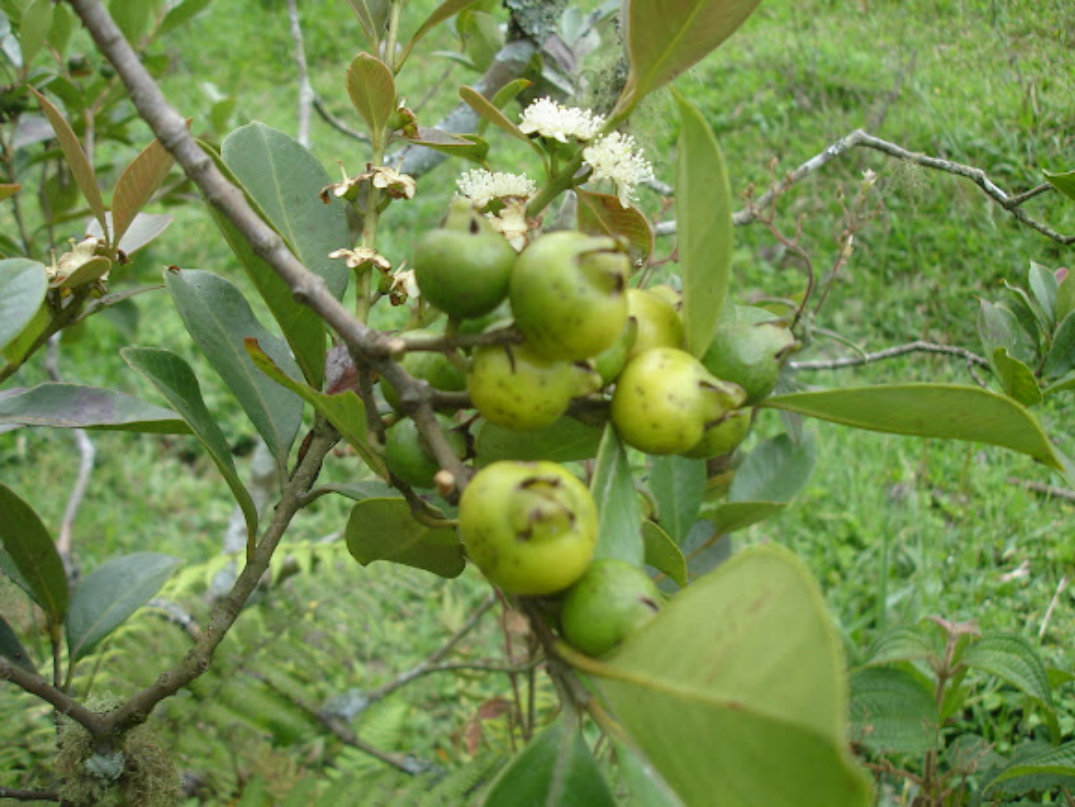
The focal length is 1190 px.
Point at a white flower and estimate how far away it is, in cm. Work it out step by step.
Pixel: (560, 121)
Edges: (523, 115), (603, 125)
Size in the image = sqrt((603 - 523)^2 + (125 - 115)^2) = 81 px
Physical size ≈ 2.4 cm
Distance = focal length * physical size / size in the image = 1190 * 2.4 / 81 = 35.3 cm
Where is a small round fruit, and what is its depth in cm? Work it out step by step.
Pixel: (529, 525)
Edges: (467, 485), (586, 566)
Size in the image = sqrt((586 - 467)^2 + (566 - 485)^2) = 144 px
Physical size ≈ 2.9 cm
Distance = focal length * physical size / size in the image = 1190 * 2.9 / 144 = 24.0 cm
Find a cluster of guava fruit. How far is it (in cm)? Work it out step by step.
Pixel: (543, 388)
Edges: (558, 232), (592, 652)
Size in the image = sqrt((592 - 558)^2 + (652 - 232)^2) = 421 px
Physical size ≈ 8.9 cm
Distance = focal length * physical size / size in the image = 1190 * 8.9 / 421 = 25.2 cm
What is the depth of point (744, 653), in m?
0.208
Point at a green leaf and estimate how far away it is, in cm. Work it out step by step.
Pixel: (929, 414)
Edges: (762, 403), (1044, 433)
Size in the image = sqrt((1044 - 762)^2 + (433 - 403)^2) = 284 px
Physical size ≈ 6.5 cm
Distance = focal length * physical size / size in the image = 1190 * 6.5 / 284 = 27.2 cm
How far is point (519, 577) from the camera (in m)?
0.240
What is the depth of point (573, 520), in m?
0.240
